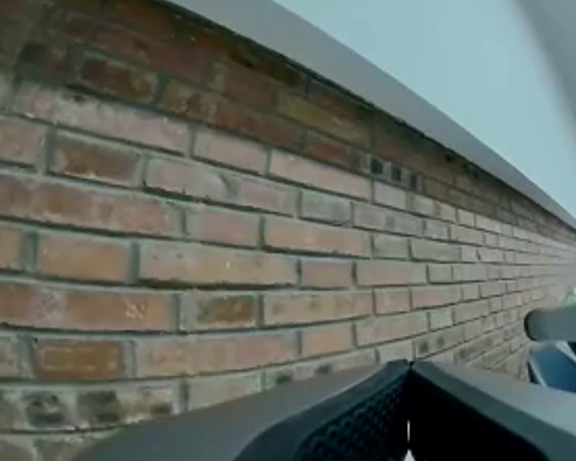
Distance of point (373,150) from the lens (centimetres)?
67 cm.

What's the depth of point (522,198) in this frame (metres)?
1.22 m.

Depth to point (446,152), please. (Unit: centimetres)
85 cm.

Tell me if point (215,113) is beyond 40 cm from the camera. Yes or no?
Yes.

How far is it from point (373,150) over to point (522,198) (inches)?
43 in.

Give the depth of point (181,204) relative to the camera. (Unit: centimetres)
46 cm.

